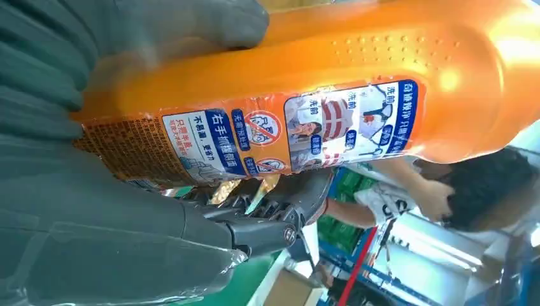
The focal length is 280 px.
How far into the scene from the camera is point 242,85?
0.104 metres

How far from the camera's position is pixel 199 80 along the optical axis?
0.344 ft

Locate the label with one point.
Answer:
[290,129]
